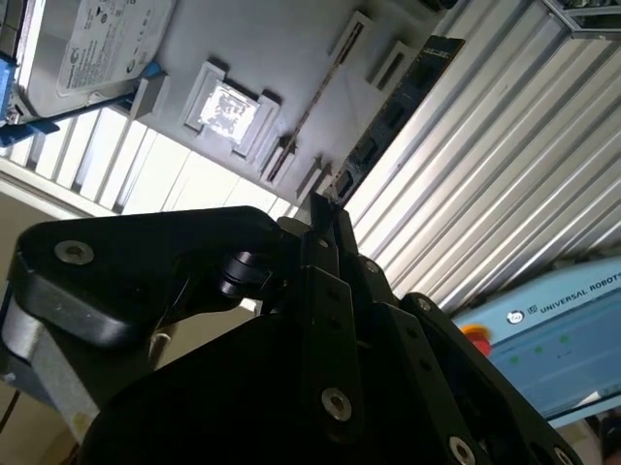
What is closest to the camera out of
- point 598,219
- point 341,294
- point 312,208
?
point 341,294

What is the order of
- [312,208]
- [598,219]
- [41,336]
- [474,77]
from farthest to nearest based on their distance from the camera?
[598,219], [474,77], [312,208], [41,336]

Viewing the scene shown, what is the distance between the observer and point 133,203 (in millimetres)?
356

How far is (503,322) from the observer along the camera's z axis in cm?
38.8

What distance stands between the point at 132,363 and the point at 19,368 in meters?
0.027

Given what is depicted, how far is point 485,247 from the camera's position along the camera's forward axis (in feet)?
1.255

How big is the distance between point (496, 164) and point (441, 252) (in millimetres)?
99

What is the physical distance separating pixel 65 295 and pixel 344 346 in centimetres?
5.1

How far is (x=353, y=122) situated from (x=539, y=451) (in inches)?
10.77

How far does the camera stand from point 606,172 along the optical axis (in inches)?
13.61

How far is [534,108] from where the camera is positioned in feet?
1.042

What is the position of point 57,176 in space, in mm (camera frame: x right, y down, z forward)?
(-228, -50, 343)

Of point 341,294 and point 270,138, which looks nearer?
point 341,294

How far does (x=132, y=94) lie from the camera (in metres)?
0.276

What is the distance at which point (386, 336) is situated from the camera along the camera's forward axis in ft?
0.288

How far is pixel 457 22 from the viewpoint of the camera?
28.7cm

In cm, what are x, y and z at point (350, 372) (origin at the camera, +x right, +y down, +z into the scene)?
(0.8, 2.6, 7.0)

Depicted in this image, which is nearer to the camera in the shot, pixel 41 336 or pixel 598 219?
pixel 41 336

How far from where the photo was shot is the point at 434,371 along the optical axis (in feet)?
0.259

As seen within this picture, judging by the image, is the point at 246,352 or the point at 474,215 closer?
the point at 246,352

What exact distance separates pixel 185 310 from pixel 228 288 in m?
0.015

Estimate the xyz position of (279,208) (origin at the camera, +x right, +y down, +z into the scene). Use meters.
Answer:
(-0.028, -0.022, 0.360)

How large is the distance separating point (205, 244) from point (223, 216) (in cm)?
1.5
